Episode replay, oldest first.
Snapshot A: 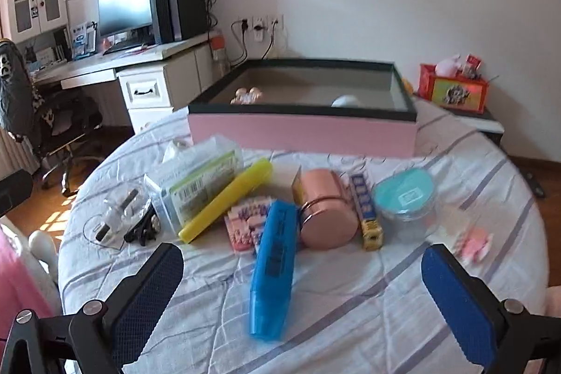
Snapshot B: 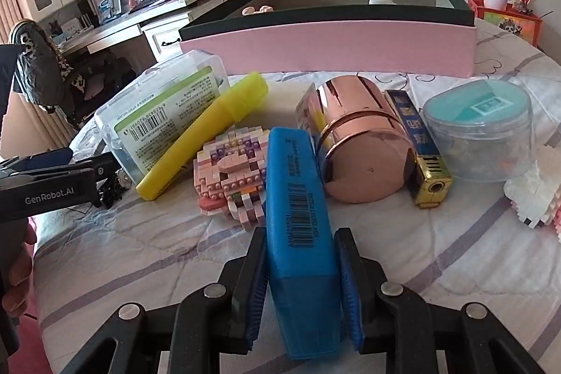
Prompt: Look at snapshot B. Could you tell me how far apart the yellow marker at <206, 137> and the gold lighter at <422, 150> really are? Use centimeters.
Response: 11.6 centimetres

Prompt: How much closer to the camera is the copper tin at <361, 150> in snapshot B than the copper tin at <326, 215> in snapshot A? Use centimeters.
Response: 8.7 centimetres

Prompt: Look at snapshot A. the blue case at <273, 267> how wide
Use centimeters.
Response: 2.6 centimetres

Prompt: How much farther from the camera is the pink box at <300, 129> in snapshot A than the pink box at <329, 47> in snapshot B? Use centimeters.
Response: 10.0 centimetres

